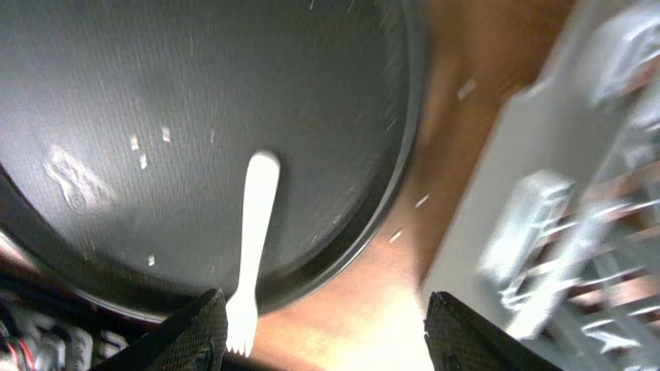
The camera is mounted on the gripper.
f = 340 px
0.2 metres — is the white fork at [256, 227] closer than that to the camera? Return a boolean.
False
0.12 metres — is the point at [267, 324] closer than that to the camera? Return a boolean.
False
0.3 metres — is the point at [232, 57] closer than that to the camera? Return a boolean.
True
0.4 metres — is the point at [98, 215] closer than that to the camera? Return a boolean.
True
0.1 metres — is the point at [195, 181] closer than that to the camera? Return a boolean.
False
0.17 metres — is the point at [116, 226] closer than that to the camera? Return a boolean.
False
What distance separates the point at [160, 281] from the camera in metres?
From the look of it, the point at [160, 281] is 0.266 metres from the camera.
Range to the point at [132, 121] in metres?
The image puts the point at [132, 121] at a depth of 0.242 metres.
